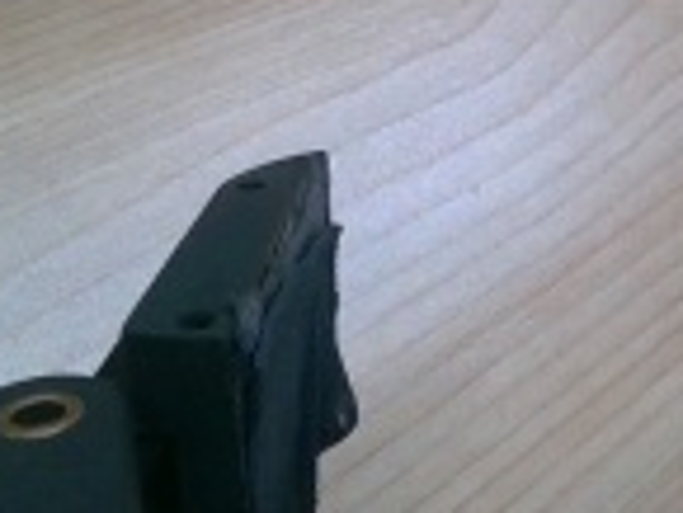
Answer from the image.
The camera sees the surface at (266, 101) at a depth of 17.8 cm.
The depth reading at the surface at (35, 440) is 7.1 cm.
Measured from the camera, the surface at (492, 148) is 18.6 cm away.
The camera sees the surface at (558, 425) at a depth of 16.9 cm.
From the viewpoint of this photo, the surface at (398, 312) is 16.9 cm away.
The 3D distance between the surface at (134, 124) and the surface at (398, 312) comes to 5.2 cm.
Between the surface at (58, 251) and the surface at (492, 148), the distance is 7.7 cm.
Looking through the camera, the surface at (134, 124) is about 17.0 cm away.
